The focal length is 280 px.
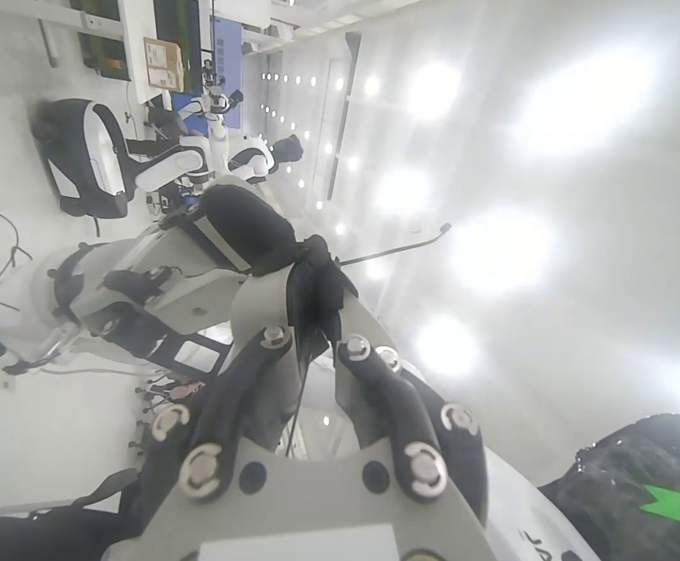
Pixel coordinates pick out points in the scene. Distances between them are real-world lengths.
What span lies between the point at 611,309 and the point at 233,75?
6.898m

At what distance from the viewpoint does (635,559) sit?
350 millimetres

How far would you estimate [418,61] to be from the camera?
4.482 m

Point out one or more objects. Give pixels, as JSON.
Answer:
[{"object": "thin black zip tie", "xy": [412, 246]}]

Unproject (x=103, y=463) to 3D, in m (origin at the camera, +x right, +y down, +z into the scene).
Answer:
(-1.876, 1.442, 2.171)

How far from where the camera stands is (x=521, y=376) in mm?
3842

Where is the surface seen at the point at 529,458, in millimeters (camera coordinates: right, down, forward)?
(2392, 2270, 3892)

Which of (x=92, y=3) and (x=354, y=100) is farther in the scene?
(x=354, y=100)

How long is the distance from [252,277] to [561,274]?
13.307 ft

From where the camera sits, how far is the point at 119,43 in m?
2.094

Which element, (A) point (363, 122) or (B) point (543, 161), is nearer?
(B) point (543, 161)

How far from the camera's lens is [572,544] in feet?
0.964

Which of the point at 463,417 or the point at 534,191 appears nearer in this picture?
the point at 463,417

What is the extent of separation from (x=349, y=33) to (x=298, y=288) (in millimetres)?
7304

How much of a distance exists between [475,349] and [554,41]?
3.747 meters

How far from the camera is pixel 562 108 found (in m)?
3.172

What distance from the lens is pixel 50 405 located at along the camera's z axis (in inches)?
60.00

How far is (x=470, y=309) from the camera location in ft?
13.955
